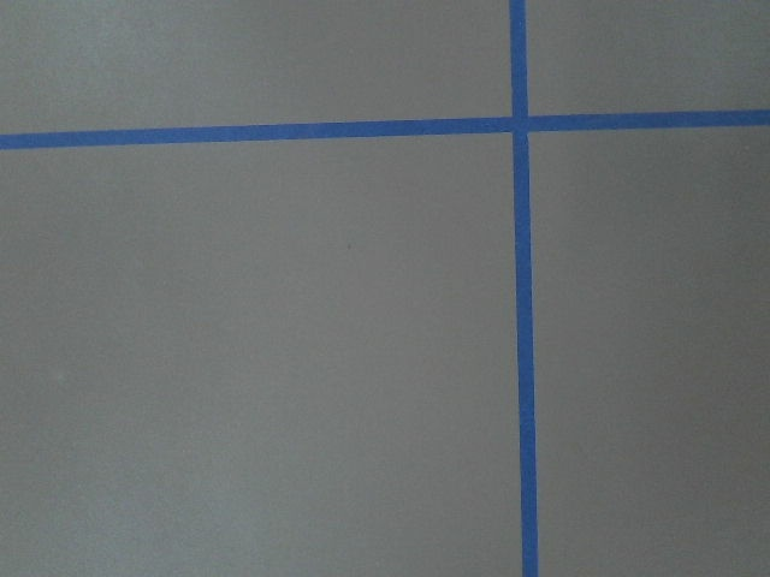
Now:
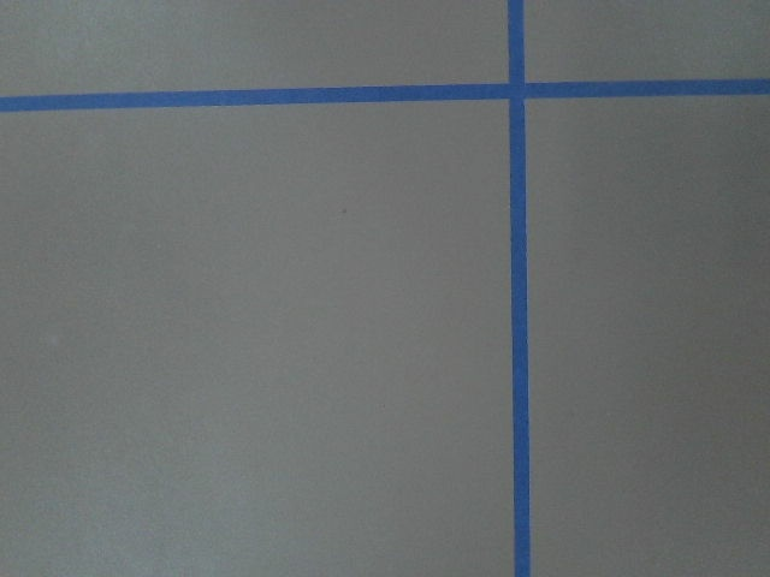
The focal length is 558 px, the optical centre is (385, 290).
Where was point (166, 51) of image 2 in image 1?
[170, 87]
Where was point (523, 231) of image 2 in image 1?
[528, 263]
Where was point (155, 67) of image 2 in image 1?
[159, 104]
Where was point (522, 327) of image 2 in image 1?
[528, 359]
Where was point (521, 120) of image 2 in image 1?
[524, 153]
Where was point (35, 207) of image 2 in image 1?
[40, 244]
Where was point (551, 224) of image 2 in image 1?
[556, 256]
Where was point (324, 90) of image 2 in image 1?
[327, 125]
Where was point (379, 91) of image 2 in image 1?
[383, 126]
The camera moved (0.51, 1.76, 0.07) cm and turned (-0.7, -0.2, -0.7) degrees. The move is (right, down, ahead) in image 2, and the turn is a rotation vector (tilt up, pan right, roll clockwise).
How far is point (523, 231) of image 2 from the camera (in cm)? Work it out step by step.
In image 1: (528, 263)
Lens distortion: small
Corrected for the turn = (528, 263) rotated by (0.7, 0.2, 0.7) degrees = (531, 258)
Shift in y = 258 - 231 = 27 px
Pixels from centre = 258 - 290 = -32 px
Depth = (focal length * move down - pixels from centre * move ahead) / shift = (558 * 1.76 - (-32) * 0.07) / 27 = (982.08 - (-2.24)) / 27 = 984.32 / 27 = 36.5 cm
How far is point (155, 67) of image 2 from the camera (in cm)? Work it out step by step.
In image 1: (159, 104)
Lens distortion: small
Corrected for the turn = (159, 104) rotated by (0.7, 0.2, 0.7) degrees = (163, 94)
Shift in y = 94 - 67 = 27 px
Pixels from centre = 94 - 290 = -196 px
Depth = (focal length * move down - pixels from centre * move ahead) / shift = (558 * 1.76 - (-196) * 0.07) / 27 = (982.08 - (-13.72)) / 27 = 995.8 / 27 = 36.9 cm
